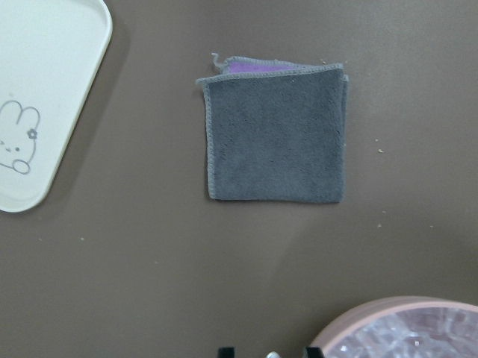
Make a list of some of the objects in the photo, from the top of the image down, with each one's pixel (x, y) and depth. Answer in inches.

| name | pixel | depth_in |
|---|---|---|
| white tray | [51, 51] | 13.3 |
| gray cloth | [275, 130] | 12.4 |
| pink plastic bowl | [396, 327] | 9.8 |

